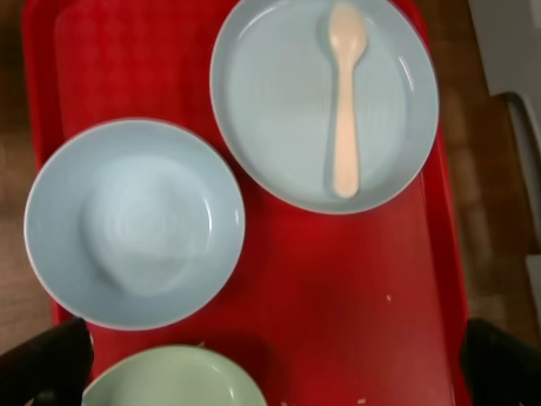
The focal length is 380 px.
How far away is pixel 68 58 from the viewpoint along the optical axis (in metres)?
0.260

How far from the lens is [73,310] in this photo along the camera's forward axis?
0.207 metres

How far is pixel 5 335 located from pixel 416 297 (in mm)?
297

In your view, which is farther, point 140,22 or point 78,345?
point 140,22

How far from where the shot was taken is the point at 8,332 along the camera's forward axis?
0.794 ft

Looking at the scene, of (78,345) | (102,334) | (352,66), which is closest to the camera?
(78,345)

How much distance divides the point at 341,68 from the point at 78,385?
279 mm

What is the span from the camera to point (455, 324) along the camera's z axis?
1.025 feet

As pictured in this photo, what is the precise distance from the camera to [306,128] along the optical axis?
0.970 feet

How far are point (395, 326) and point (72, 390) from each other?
0.884 ft

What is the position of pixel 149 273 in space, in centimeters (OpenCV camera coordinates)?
(-8.2, 4.8, 26.1)

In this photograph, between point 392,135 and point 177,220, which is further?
point 392,135

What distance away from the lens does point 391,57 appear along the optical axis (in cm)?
31.8

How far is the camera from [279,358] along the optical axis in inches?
11.05

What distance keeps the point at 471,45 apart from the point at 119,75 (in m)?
0.311

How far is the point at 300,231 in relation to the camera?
0.292 meters

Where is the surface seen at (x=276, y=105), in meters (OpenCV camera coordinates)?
(0.005, -0.075, 0.291)

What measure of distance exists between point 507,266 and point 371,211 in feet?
0.491

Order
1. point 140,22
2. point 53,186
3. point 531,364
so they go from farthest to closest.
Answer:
point 140,22 → point 53,186 → point 531,364

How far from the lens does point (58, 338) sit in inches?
3.26

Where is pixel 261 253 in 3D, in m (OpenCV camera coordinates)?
(-0.006, 0.037, 0.284)

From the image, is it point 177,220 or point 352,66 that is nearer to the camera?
point 177,220

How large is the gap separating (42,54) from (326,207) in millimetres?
216
